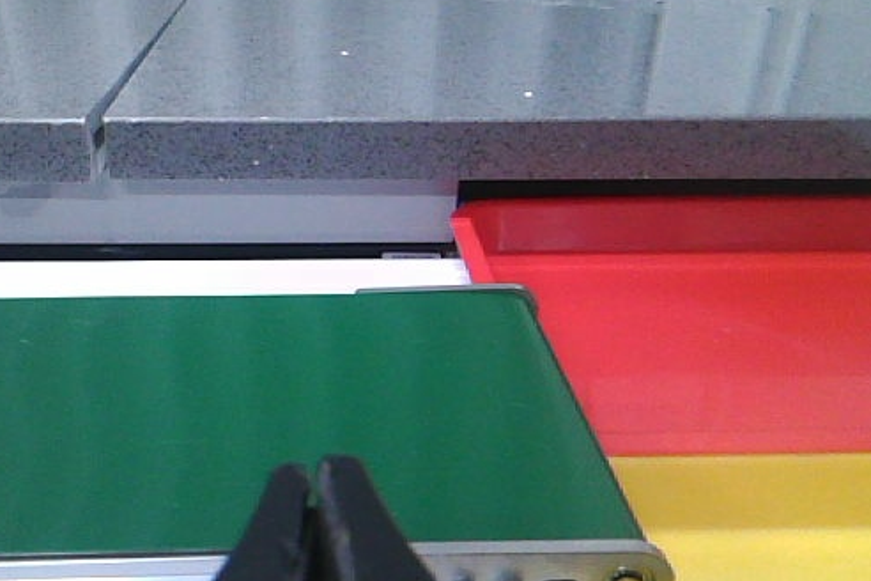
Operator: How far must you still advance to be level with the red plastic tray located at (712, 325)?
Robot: 0.354 m.
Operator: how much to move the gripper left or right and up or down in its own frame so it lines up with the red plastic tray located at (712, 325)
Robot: 0.217 m to the right; 0.117 m down.
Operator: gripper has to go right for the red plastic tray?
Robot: Yes.
